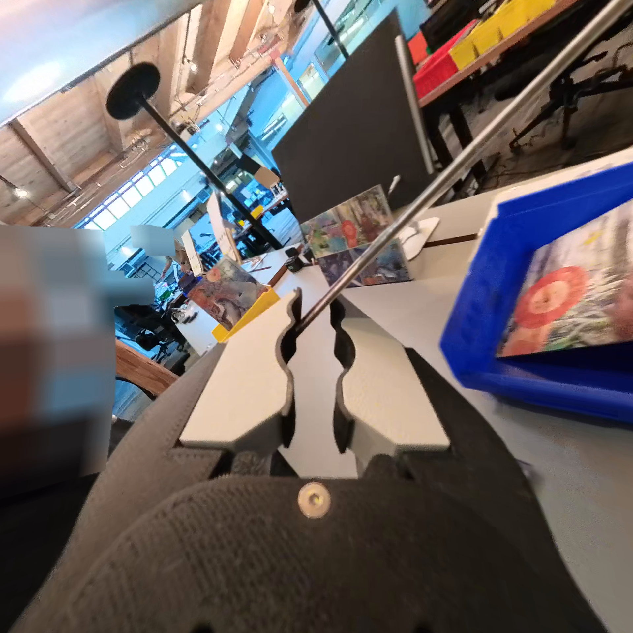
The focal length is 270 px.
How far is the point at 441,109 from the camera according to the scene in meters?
1.60

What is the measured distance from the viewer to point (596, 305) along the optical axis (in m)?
0.28

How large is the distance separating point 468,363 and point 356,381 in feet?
1.08

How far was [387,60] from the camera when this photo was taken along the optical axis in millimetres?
454

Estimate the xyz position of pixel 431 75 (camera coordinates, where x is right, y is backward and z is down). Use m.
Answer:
(0.628, -1.452, -1.318)

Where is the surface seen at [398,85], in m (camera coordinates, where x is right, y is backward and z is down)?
(0.142, -0.460, -0.400)

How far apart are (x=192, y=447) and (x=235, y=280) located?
99.9 cm

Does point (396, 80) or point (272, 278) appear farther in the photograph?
point (272, 278)

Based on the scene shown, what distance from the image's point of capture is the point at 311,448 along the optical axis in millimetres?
486

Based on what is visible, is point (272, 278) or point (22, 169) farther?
point (22, 169)

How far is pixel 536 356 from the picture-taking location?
0.34m

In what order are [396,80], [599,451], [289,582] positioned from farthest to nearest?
[396,80] > [599,451] > [289,582]

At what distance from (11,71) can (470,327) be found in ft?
10.51

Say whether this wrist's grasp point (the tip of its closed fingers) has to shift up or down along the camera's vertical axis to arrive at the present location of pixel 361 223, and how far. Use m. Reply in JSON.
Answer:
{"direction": "up", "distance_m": 0.203}

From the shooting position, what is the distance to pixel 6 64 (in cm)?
180.3

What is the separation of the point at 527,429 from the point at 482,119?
3.59 m

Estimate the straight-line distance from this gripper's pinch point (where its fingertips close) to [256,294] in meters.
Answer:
0.89

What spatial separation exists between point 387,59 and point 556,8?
122.4cm

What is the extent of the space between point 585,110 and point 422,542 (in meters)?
2.77

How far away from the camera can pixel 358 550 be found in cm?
4.4

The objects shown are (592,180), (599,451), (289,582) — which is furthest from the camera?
(592,180)

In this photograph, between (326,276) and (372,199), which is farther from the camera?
(326,276)

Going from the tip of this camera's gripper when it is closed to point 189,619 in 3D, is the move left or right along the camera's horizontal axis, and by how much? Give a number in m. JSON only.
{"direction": "left", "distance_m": 0.018}

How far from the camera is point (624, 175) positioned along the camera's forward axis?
321 millimetres

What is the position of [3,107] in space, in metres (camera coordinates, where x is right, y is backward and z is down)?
(-2.148, -1.821, -1.430)

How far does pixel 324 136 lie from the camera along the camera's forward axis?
0.61 metres

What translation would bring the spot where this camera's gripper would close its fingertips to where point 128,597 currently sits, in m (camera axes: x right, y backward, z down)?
(-0.028, 0.114, 0.056)
